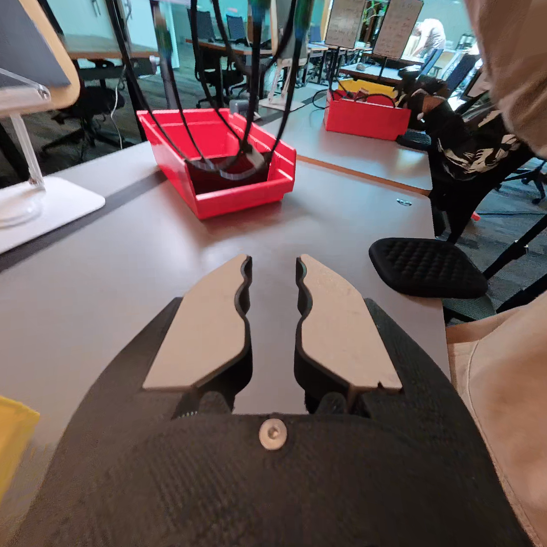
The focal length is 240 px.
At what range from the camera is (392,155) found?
0.764 m

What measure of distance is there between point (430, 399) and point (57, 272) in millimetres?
419

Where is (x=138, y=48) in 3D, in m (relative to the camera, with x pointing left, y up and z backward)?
(0.945, 1.563, -1.641)

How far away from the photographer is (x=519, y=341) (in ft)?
0.788

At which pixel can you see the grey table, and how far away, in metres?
(116,266), 0.334 metres

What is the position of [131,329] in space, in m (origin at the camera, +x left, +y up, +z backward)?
(0.165, -0.065, -0.272)

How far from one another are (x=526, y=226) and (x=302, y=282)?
9.852 feet

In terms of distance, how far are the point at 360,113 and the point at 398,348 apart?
3.225ft

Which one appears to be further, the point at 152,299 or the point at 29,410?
the point at 152,299

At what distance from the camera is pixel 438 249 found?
413mm

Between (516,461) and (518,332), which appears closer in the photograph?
(516,461)

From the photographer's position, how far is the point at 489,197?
7.873 feet

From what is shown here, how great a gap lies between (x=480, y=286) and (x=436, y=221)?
2.503 feet

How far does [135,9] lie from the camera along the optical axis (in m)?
3.981

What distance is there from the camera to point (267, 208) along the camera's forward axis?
1.583 ft

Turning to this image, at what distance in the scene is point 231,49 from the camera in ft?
0.851

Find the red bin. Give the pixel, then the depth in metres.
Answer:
[219,163], 0.464 metres

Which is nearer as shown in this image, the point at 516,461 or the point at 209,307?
the point at 209,307

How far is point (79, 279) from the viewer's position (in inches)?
12.23
